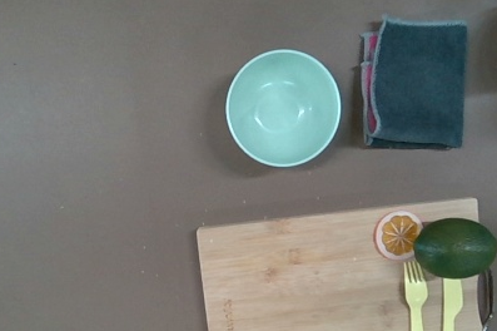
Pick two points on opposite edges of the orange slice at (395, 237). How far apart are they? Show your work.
Physical span ≈ 5.6 cm
Edge pixels: (389, 257), (404, 210)
Span in pixels = √((404 - 389)² + (257 - 210)²) = 49 px
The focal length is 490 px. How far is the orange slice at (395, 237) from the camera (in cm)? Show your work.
Depth = focal length · physical span / span in pixels = 490 · 5.6 / 49 = 56.0 cm
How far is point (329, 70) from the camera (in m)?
0.550
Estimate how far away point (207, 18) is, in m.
0.542
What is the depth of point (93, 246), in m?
0.574
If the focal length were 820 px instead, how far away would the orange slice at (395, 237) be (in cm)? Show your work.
Depth = focal length · physical span / span in pixels = 820 · 5.6 / 49 = 93.7 cm
